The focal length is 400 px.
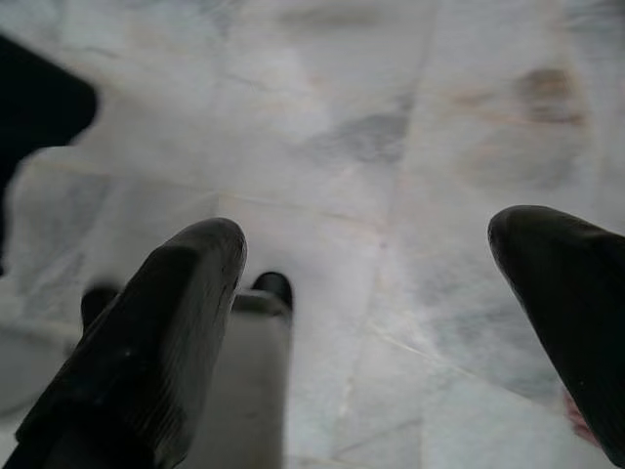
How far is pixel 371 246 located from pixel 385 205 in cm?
6.7

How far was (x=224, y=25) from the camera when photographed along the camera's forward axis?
0.611 meters

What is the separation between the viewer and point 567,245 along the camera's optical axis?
0.240 ft

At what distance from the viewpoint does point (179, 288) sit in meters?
0.063

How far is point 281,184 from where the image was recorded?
61.4 centimetres

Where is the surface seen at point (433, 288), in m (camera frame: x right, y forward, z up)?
(0.187, 0.617, -0.090)

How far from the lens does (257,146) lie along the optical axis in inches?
24.13

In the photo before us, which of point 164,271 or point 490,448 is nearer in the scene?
point 164,271

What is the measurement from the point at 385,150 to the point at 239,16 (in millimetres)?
309

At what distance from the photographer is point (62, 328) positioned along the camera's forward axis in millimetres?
606

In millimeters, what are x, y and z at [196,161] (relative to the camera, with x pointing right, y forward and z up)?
(-182, 613, 108)

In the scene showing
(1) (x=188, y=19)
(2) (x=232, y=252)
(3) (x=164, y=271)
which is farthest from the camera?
(1) (x=188, y=19)

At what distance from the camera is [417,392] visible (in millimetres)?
613

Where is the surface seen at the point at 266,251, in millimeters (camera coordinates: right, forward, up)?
(-74, 613, -32)

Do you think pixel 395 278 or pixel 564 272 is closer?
pixel 564 272

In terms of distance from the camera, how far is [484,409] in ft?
2.011

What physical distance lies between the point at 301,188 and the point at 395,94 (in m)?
0.209

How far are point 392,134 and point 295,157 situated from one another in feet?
0.510

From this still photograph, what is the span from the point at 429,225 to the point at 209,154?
0.360 m

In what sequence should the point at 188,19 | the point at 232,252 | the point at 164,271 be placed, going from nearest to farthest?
the point at 164,271 → the point at 232,252 → the point at 188,19

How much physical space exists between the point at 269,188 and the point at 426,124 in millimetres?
266

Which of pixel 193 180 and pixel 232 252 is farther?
pixel 193 180

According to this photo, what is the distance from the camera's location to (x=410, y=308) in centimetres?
61.6
